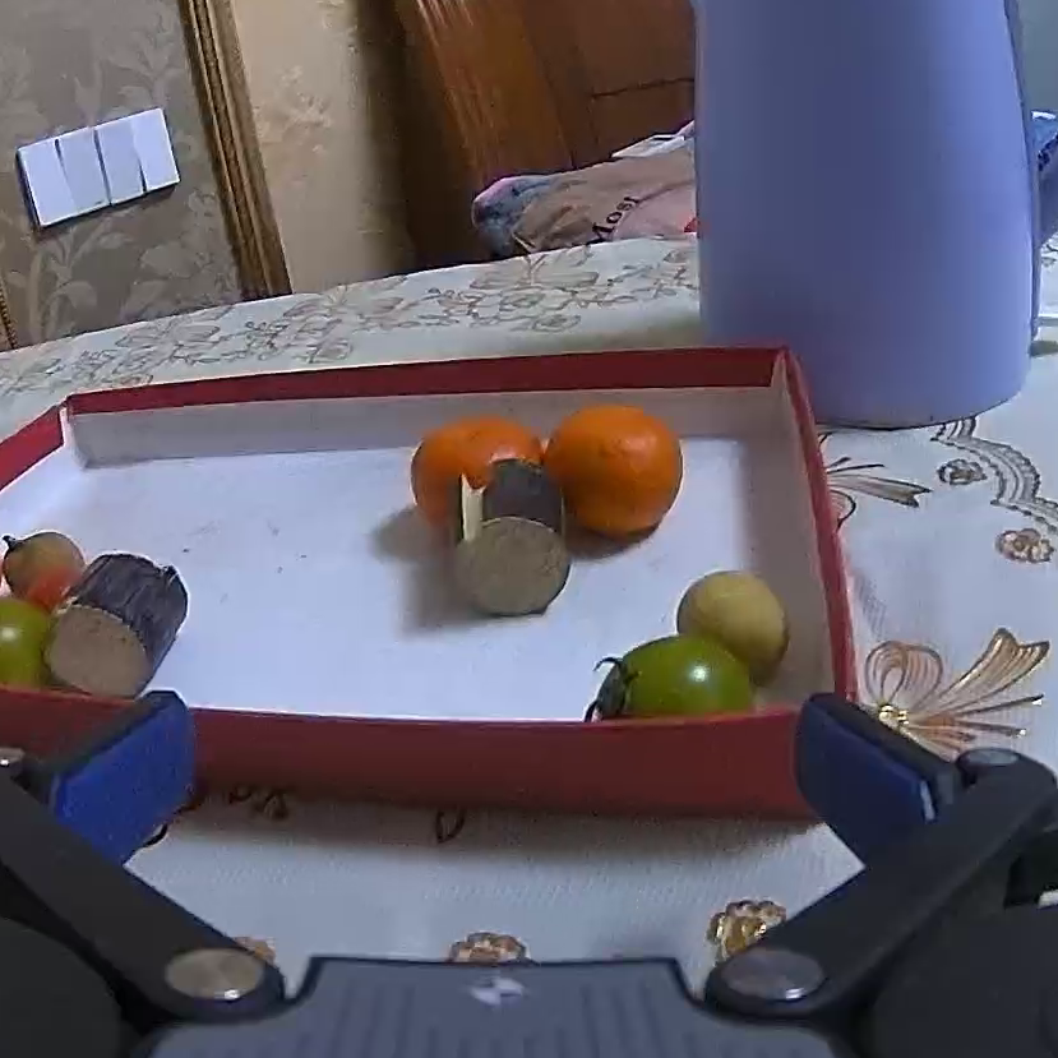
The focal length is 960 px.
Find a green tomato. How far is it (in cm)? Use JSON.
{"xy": [682, 677], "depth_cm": 19.8}
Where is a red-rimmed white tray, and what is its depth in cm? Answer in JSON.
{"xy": [497, 766], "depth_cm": 19.6}
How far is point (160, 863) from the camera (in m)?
0.207
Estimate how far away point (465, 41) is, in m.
1.173
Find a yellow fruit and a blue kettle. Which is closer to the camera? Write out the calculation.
Yellow fruit: at (733, 619), depth ~ 22.6 cm
Blue kettle: at (873, 147), depth ~ 31.7 cm
Comparison: 22.6 < 31.7
Answer: yellow fruit
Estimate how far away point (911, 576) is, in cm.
26.3
